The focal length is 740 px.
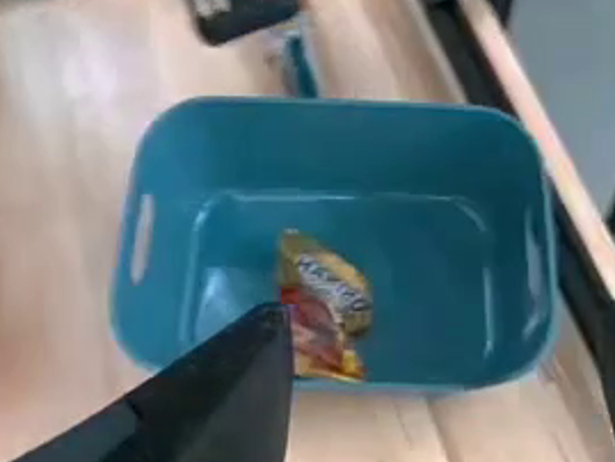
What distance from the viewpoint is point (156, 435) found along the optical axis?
0.224 feet

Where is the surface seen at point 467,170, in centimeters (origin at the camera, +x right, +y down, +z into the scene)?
(9.2, -3.5, 41.5)

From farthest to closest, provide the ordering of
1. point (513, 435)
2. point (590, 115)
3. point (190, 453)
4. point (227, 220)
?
point (590, 115)
point (227, 220)
point (513, 435)
point (190, 453)

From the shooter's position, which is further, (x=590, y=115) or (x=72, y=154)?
(x=590, y=115)

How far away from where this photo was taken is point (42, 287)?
1.451 feet

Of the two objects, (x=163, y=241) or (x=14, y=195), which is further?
(x=14, y=195)

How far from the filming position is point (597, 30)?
59.74 inches

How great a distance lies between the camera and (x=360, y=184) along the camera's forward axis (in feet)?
1.44

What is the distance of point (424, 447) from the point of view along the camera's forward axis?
0.39 metres

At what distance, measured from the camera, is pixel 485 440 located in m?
0.39

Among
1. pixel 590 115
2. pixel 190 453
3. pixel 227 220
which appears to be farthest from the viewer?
pixel 590 115

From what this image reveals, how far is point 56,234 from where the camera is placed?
0.46 m

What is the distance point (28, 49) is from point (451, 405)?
35.9 cm

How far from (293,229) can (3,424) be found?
0.602ft

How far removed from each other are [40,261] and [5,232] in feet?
0.10

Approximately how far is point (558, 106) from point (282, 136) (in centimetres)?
117.8

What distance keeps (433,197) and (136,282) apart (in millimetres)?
181

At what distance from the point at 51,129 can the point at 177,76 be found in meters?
0.09

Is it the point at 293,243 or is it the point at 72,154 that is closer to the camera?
the point at 293,243

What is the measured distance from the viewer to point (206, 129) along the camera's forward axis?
400mm

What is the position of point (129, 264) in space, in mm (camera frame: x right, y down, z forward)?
(-82, 15, 360)

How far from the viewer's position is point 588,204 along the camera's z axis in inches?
17.29

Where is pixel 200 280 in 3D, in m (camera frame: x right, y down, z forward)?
(-0.059, 0.027, 0.428)
